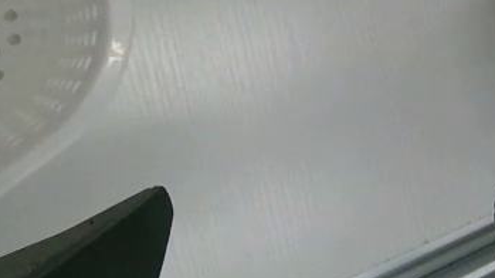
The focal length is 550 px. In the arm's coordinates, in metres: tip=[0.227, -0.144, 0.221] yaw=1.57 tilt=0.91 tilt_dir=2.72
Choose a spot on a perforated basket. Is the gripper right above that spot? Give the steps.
Perforated basket: pixel (7, 21)
Going straight down, the gripper lands at: (159, 143)
Gap right in the picture ≈ -0.079 m
Gap up in the picture ≈ 0.069 m
Picture right, in the arm's axes = (cos(yaw), sin(yaw)) = (cos(1.57), sin(1.57)) = (0.001, 1.000)
Picture up, in the arm's axes = (-sin(yaw), cos(yaw)) = (-1.000, 0.001)
Move = gap right × picture right + gap up × picture up = -0.079 × (0.001, 1.000) + 0.069 × (-1.000, 0.001) = (-0.069, -0.079) m
New position = tip + move = (0.227, -0.144) + (-0.069, -0.079) = (0.158, -0.223) m
Distance to move = √((-0.069)² + (-0.079)²) = 0.105 m
Lined up (within 0.02 m)? 0.105 ≥ 0.02, so no
